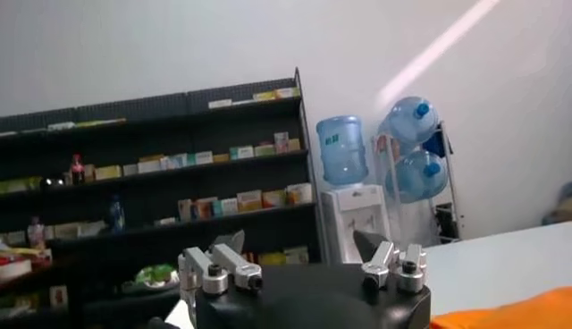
Give me the range from the camera to the point at (x=256, y=93). Answer in cm. 195cm
please estimate depth for the point at (x=384, y=54)
Answer in cm. 201cm
Camera distance of the point at (x=399, y=40)? Answer in cm. 202cm
Estimate the distance between the camera and the point at (x=132, y=179). Answer in cm. 169cm
How far is the point at (x=479, y=101) from the point at (x=256, y=93)? Answer in cm. 155cm
From the camera's point of view, is the point at (x=477, y=108) more than 100cm away? (Y/N) Y
Which is at less depth: the point at (x=28, y=133) or the point at (x=479, y=101)? the point at (x=28, y=133)
What is the true 3D distance from the point at (x=384, y=54) to the point at (x=132, y=179)? Answer in cm. 180cm
